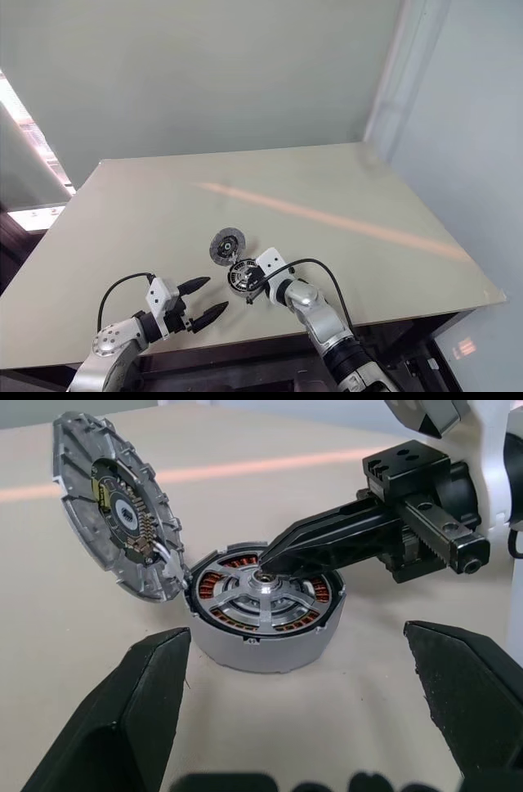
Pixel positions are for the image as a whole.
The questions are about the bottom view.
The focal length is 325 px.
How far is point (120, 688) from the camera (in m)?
0.067
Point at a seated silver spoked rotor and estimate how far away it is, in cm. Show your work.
Location: (264, 599)
Opposite edges: (188, 587), (334, 631)
Span in pixels = √((334 - 188)² + (631 - 587)²) = 152 px
Physical span ≈ 8.0 cm
Distance = focal length × physical span / span in pixels = 325 × 8.0 / 152 = 17.1 cm
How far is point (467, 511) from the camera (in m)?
0.142
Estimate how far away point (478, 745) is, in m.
0.069
